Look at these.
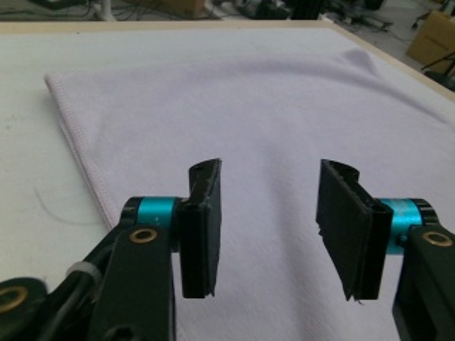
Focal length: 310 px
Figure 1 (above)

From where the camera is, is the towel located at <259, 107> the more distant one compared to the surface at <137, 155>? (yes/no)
yes
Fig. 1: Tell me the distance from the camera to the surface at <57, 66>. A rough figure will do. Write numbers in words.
twenty-six centimetres
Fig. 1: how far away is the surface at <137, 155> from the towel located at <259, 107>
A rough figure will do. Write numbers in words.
thirteen centimetres
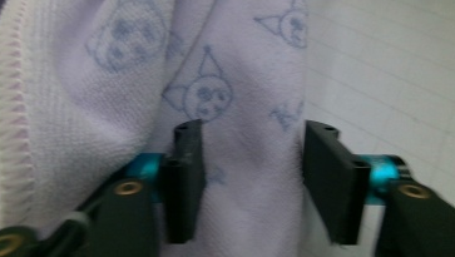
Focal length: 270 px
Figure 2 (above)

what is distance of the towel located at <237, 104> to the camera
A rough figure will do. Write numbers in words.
ten centimetres
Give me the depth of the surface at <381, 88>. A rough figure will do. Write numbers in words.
fourteen centimetres
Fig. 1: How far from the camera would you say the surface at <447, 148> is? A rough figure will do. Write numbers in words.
thirty centimetres
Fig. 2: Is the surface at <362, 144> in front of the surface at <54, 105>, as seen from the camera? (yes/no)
no
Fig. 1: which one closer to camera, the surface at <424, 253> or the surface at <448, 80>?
the surface at <424, 253>
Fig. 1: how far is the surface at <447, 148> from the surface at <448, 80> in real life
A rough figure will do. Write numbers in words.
two hundred fifty-nine centimetres
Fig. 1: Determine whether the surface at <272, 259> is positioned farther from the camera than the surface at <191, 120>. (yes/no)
no
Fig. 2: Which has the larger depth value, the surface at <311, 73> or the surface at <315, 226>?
the surface at <311, 73>
